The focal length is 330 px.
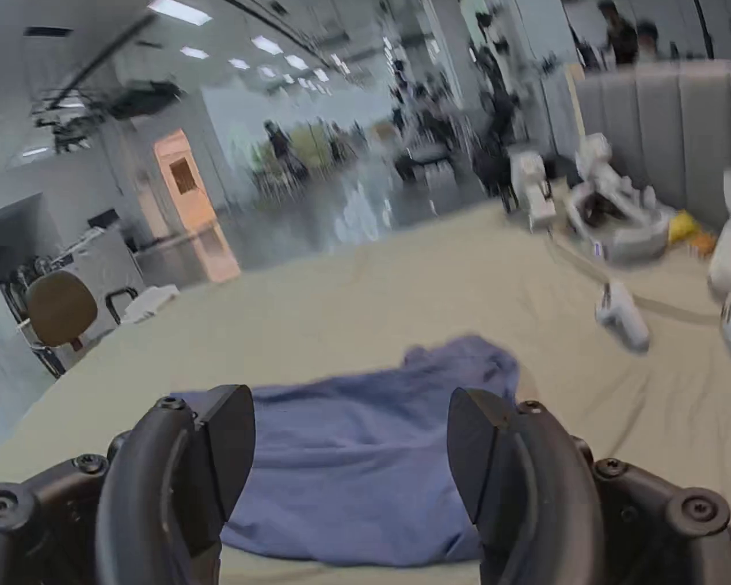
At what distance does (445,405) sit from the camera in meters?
0.423

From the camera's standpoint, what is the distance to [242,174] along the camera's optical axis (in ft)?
21.907

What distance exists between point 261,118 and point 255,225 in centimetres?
312.1

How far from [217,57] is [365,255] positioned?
24.465ft

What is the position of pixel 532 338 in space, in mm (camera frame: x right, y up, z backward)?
(272, -82, -491)

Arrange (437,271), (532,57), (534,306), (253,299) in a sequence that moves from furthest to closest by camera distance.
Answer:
(532,57) > (253,299) > (437,271) > (534,306)

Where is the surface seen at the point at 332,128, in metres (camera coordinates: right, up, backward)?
(-0.720, 3.576, -6.530)

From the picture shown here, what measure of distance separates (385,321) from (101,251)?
2701 mm

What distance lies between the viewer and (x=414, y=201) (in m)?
3.323

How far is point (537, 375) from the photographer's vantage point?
42.7 centimetres

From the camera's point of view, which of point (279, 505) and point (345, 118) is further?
point (345, 118)

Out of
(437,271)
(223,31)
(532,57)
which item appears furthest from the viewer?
(223,31)

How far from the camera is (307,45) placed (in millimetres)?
5750

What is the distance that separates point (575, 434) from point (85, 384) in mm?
1236

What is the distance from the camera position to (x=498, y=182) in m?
2.401

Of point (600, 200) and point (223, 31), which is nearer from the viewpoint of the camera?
point (600, 200)

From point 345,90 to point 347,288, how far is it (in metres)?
6.874

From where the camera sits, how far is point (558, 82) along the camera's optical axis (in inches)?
87.91

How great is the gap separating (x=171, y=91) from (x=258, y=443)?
797.5 cm

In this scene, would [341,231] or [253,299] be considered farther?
[341,231]

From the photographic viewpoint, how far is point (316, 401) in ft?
1.705

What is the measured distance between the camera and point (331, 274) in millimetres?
974

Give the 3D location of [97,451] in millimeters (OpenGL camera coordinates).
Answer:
(-557, -365, -493)
